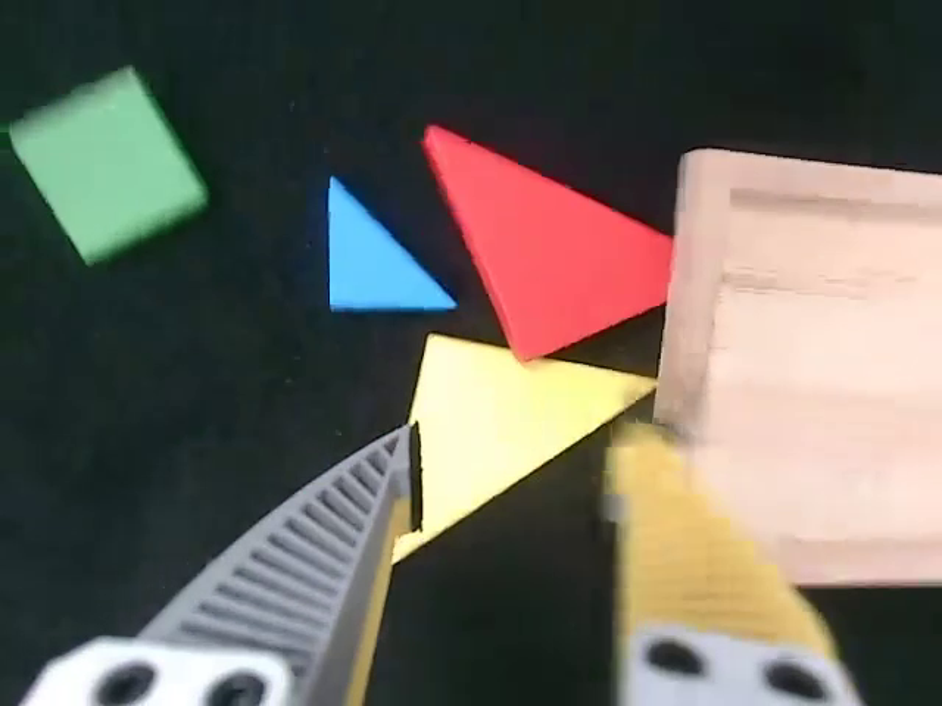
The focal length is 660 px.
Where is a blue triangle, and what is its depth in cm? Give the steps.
Location: (367, 258)
Endpoints: (330, 302), (395, 239)
Size in the image = √((395 − 330)² + (302 − 239)²) = 91 px
Actual size ≈ 2.5 cm
Distance from the camera = focal length × actual size ÷ size in the image = 660 × 2.5 ÷ 91 = 18.1 cm
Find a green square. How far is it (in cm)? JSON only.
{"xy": [108, 166], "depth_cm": 18.2}
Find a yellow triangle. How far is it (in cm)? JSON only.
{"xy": [495, 427], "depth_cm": 19.7}
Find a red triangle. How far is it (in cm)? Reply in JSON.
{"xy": [545, 264], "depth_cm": 18.9}
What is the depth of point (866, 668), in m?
0.21
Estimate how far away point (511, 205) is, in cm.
19.0
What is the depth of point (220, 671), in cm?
7.2
